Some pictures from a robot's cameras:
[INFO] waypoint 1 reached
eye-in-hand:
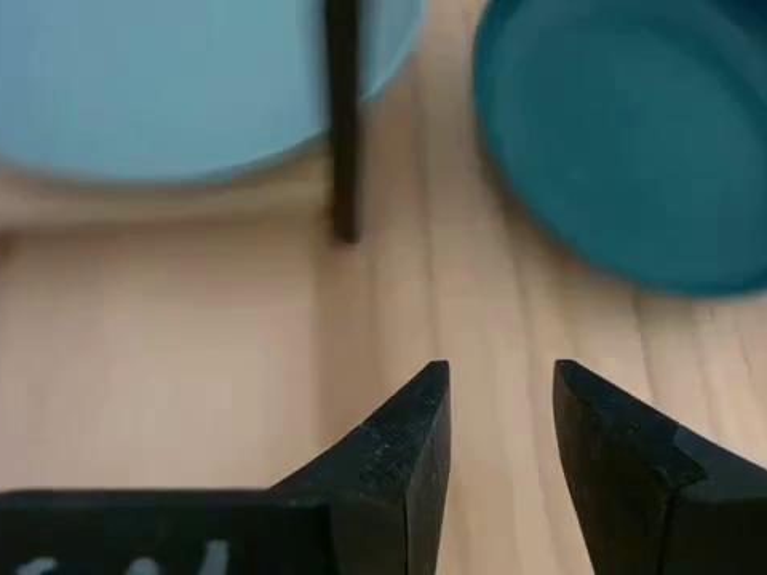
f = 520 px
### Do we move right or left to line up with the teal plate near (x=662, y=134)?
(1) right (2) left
(1)

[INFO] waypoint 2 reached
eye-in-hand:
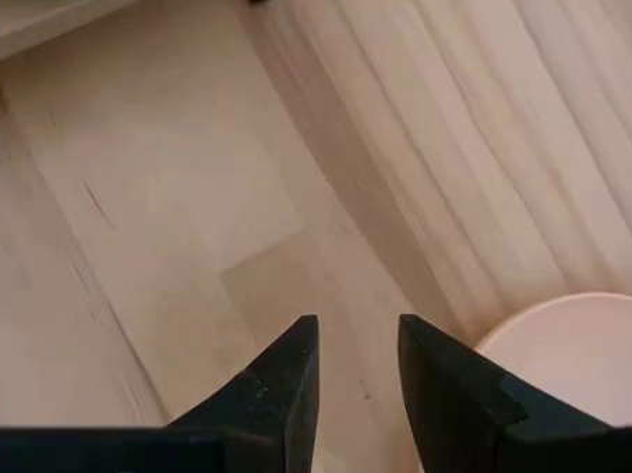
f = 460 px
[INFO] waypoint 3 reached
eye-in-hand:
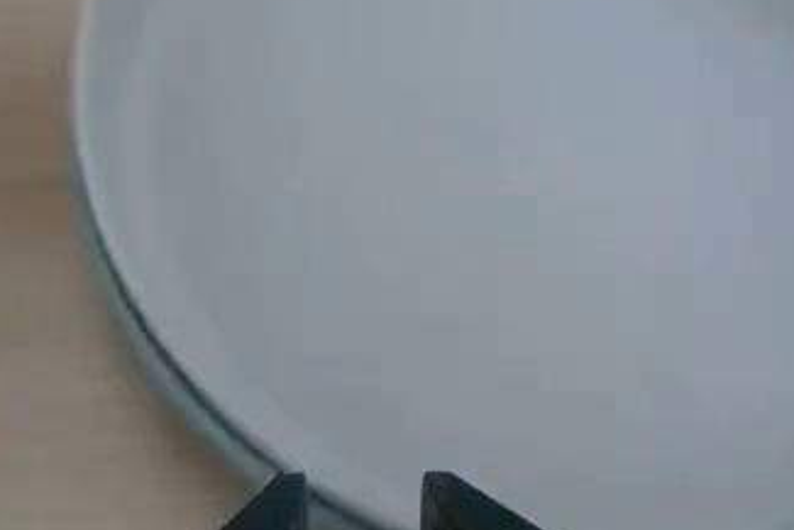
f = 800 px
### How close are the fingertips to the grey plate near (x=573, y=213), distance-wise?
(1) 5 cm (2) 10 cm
(2)

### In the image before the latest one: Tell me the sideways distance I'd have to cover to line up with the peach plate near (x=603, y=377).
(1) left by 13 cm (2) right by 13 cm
(2)

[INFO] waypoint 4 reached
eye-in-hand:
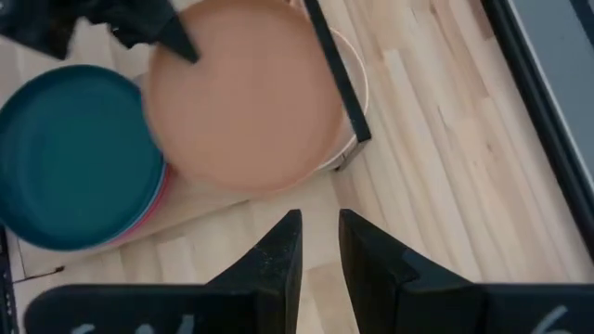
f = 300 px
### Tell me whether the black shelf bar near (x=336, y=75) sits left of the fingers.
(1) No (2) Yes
(1)

